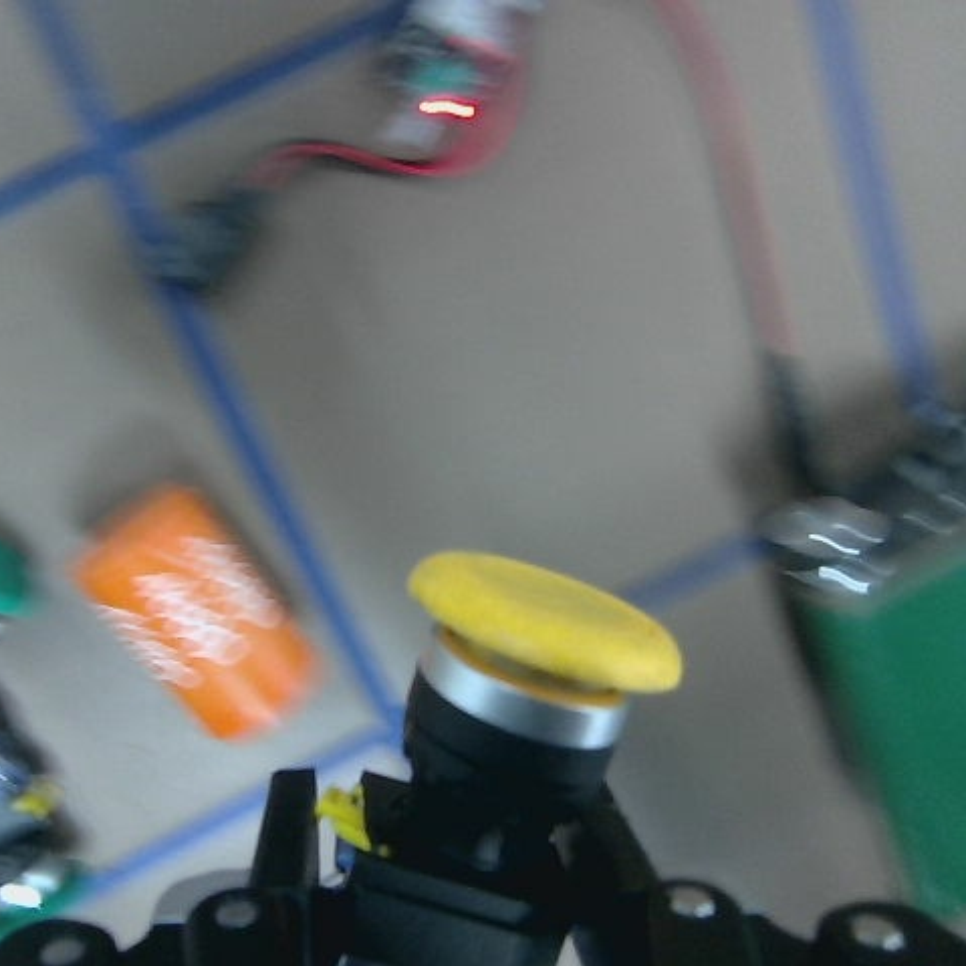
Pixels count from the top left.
Need to know how long the yellow mushroom-capped push button at (531, 616) is before moving on. Answer in a sentence. Based on the photo, the length of the yellow mushroom-capped push button at (531, 616) is estimated at 3.9 cm.
Looking at this photo, what's the depth of the yellow mushroom-capped push button at (531, 616)? Answer in a sentence. The image puts the yellow mushroom-capped push button at (531, 616) at a depth of 12.2 cm.
